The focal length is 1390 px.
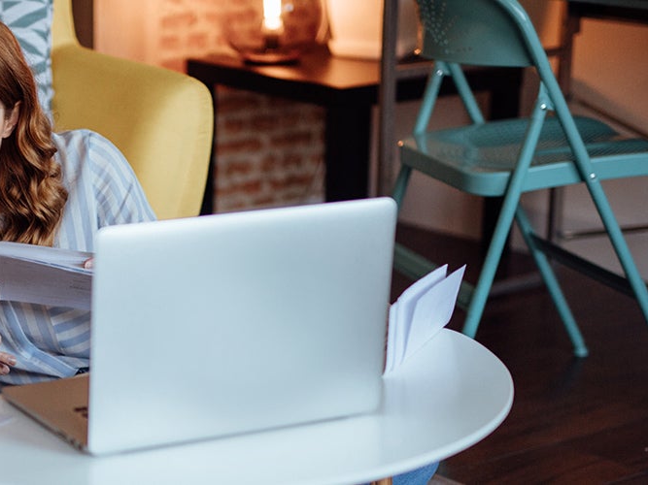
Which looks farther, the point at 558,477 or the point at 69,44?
the point at 69,44

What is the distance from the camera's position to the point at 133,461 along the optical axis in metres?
1.09

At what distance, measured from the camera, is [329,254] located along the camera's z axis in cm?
111

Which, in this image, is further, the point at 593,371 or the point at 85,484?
the point at 593,371

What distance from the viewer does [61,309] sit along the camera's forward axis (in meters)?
1.65

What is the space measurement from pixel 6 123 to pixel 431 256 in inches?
82.7

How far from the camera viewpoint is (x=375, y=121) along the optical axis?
13.7ft

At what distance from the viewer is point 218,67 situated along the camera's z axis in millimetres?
3533

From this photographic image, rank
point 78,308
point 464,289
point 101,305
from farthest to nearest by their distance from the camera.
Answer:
1. point 464,289
2. point 78,308
3. point 101,305

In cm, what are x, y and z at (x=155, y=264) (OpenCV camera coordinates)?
(-13, 2, 103)

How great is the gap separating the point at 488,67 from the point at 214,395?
8.64ft

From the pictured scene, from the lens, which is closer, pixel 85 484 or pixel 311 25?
pixel 85 484

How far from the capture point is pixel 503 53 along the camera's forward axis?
2.43 metres

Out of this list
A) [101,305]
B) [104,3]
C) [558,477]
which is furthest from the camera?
[104,3]

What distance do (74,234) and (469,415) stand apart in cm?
73

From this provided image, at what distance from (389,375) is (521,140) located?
1.52 meters

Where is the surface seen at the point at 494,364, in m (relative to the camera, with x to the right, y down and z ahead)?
(0.17, 0.12, 1.39)

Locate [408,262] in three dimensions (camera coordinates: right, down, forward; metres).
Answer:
(0.17, 0.04, 2.78)

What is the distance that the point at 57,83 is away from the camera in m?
2.92

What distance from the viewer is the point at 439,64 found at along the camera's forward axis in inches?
107

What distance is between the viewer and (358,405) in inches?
47.4

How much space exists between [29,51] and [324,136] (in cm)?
143

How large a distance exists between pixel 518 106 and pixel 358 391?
101 inches
